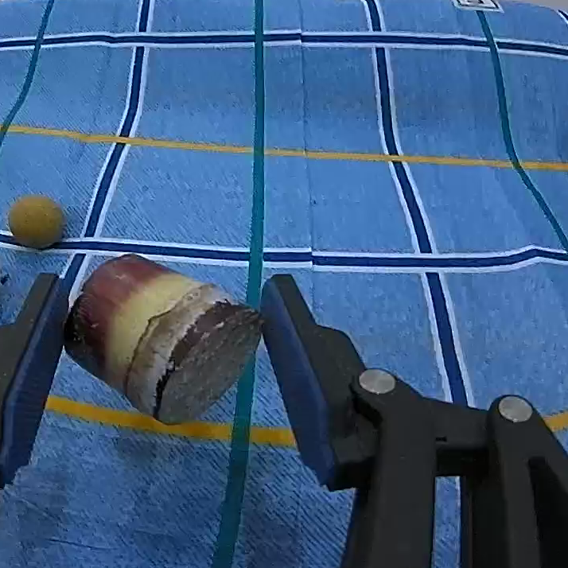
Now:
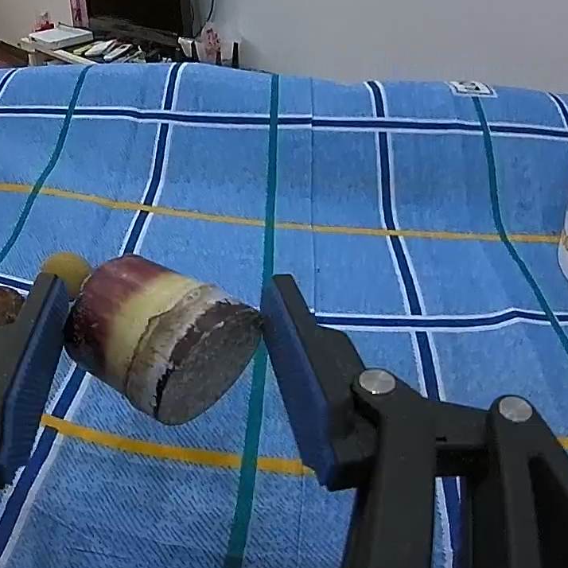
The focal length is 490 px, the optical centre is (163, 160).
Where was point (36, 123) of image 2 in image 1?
[4, 58]
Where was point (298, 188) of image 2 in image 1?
[290, 111]
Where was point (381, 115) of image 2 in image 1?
[377, 29]
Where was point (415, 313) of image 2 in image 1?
[425, 250]
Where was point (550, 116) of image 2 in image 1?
[560, 34]
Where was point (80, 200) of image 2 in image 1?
[52, 137]
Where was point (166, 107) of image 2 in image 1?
[141, 29]
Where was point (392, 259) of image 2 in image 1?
[396, 189]
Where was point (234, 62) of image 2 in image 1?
out of view
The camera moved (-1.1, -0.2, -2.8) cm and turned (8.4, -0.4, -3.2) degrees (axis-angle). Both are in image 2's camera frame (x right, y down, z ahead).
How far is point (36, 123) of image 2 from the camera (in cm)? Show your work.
In image 1: (4, 58)
Lens distortion: too large to triangulate
Depth ≈ 37.6 cm
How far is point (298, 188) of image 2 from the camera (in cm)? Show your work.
In image 1: (290, 111)
Lens distortion: small
With the camera's turn undone = (290, 111) rotated by (-8.4, 0.4, 3.2) degrees = (294, 190)
Parallax in x = 294 − 298 = -4 px, too small to triangulate
Depth ≈ 30.7 cm
